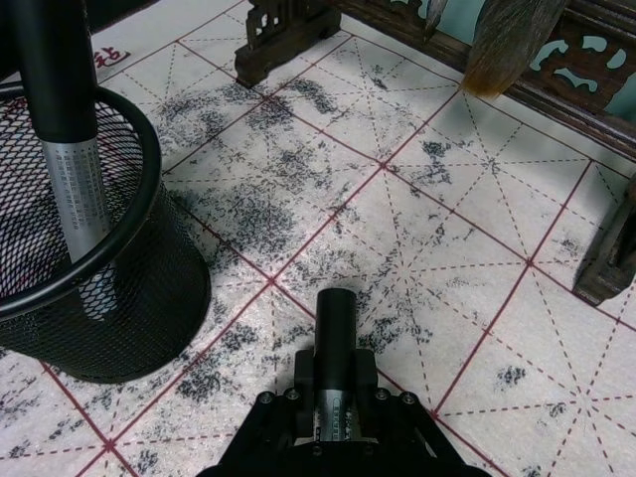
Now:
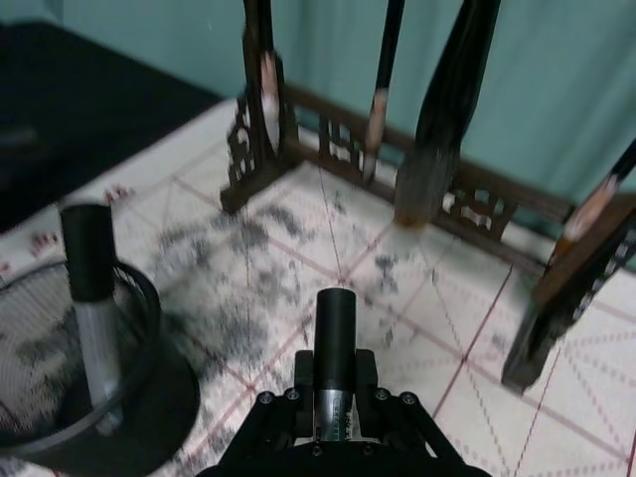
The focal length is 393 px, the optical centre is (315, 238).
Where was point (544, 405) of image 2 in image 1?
[623, 320]
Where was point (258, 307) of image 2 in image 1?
[281, 192]
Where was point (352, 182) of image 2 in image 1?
[404, 41]
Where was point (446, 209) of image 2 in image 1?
[536, 67]
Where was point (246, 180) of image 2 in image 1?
[269, 40]
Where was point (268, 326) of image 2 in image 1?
[293, 213]
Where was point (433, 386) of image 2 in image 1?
[492, 289]
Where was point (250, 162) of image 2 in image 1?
[274, 19]
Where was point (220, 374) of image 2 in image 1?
[235, 264]
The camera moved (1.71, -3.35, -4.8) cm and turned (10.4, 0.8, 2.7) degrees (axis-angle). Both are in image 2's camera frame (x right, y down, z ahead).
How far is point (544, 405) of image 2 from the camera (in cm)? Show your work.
Same point in image 1: (623, 320)
Lens distortion: small
Corrected for the turn = (623, 320) rotated by (-10.4, -0.8, -2.7) degrees = (636, 381)
Shift in x = 636 - 544 = 92 px
Pixels from centre = 636 - 315 = 321 px
Depth = (focal length × move right - pixels from centre × move ahead) / shift = (393 × 1.71 - 321 × (-4.8)) / 92 = (672.03 - (-1540.8)) / 92 = 2212.83 / 92 = 24.1 cm
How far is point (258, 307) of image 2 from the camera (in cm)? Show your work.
Same point in image 1: (281, 192)
Lens distortion: small
Corrected for the turn = (281, 192) rotated by (-10.4, -0.8, -2.7) degrees = (275, 265)
Shift in y = 265 - 307 = -42 px
Pixels from centre = 265 - 238 = 27 px
Depth = (focal length × move down - pixels from centre × move ahead) / shift = (393 × (-3.35) - 27 × (-4.8)) / (-42) = (-1316.55 - (-129.6)) / (-42) = -1186.95 / (-42) = 28.3 cm
